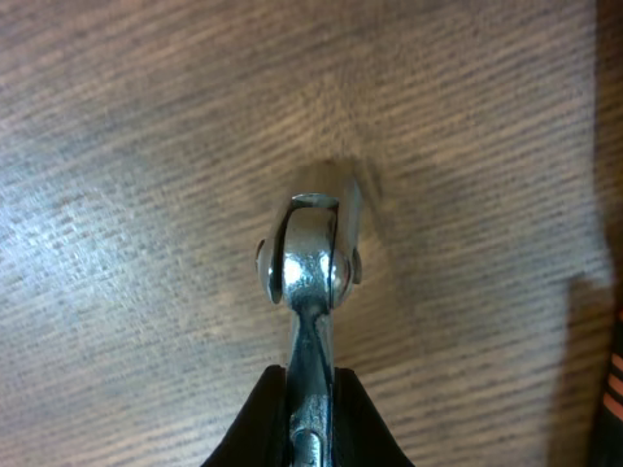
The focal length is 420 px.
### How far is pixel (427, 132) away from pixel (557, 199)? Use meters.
0.032 metres.

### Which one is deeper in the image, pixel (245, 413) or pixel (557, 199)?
Pixel (557, 199).

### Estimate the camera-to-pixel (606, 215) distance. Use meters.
0.093 metres.

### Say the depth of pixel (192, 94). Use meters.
0.094 metres.

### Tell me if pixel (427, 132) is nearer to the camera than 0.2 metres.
Yes.

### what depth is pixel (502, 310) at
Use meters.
0.099 metres.

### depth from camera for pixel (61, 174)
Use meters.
0.100 metres.

